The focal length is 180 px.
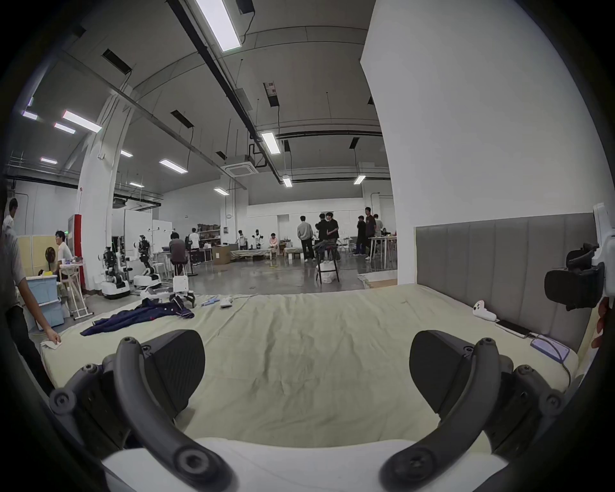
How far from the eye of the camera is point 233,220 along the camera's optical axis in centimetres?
777.5

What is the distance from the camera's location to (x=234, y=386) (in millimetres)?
331

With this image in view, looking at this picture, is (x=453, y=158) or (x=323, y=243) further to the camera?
(x=323, y=243)

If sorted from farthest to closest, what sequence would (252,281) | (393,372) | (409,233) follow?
1. (252,281)
2. (409,233)
3. (393,372)

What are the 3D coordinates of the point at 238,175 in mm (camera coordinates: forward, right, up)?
(5797, -2422, 2501)

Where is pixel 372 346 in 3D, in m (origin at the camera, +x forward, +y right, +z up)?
(0.485, 0.200, -0.306)

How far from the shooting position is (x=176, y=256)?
3627 mm

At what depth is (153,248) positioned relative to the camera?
12.449 feet

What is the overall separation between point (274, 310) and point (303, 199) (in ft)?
24.182

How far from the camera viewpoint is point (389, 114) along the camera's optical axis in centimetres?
126.7

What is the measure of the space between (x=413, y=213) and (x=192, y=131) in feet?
24.739

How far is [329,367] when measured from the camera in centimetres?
41.3

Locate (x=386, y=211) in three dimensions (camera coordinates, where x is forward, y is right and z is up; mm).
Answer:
(7553, 3526, 1591)

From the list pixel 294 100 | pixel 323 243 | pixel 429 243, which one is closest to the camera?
pixel 429 243

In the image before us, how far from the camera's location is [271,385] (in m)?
0.347

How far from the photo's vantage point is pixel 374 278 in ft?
10.593

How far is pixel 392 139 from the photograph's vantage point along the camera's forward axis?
1.362 m

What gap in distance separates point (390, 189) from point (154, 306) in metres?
8.939

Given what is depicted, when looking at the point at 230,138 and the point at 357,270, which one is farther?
the point at 230,138

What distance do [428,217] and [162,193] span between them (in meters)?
11.567

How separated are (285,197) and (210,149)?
13.183 feet

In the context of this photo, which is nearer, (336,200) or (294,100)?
(294,100)

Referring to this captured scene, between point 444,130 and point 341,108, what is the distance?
229.54 inches
